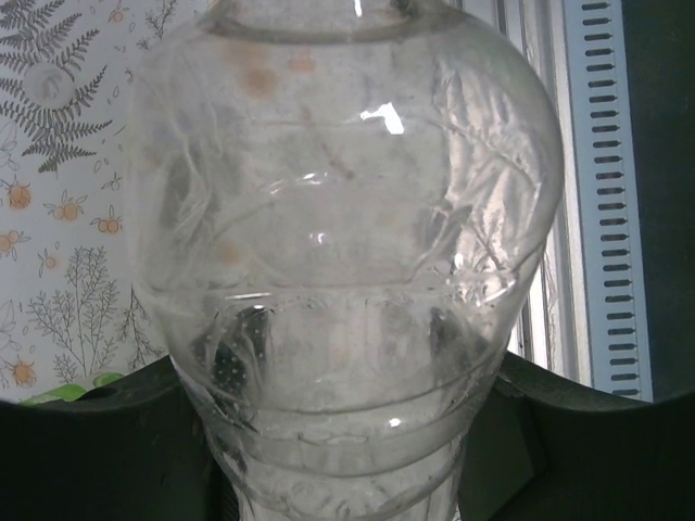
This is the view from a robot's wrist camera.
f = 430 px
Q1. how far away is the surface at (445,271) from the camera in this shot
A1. 12.0 inches

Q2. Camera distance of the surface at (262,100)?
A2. 12.1 inches

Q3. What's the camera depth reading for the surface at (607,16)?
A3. 11.9 inches

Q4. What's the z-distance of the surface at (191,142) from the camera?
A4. 12.1 inches

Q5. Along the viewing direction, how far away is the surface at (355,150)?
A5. 12.3 inches

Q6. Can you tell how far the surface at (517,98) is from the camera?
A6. 12.0 inches

